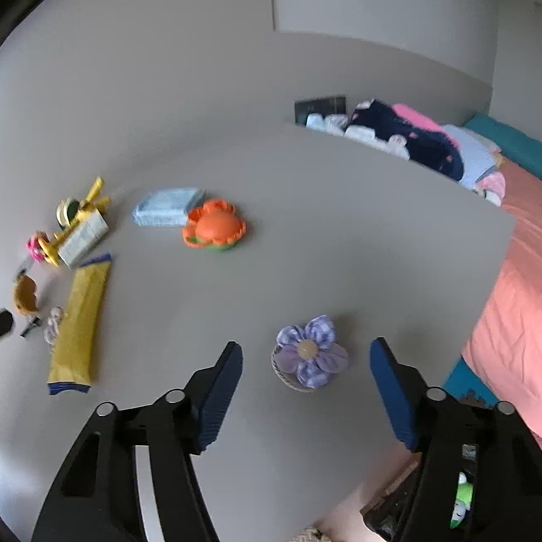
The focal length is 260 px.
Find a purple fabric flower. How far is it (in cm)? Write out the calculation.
Pixel: (310, 352)
Opposite edges: (279, 368), (335, 341)
Span in pixels = √((335 − 279)² + (368 − 341)²) = 62 px
True span ≈ 3.5 cm
Depth = focal length × true span / span in pixels = 260 × 3.5 / 62 = 14.7 cm
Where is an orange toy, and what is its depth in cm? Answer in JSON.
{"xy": [213, 226], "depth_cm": 18.8}
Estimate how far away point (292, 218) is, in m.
0.234
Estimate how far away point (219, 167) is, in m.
0.323
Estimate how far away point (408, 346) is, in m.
0.149
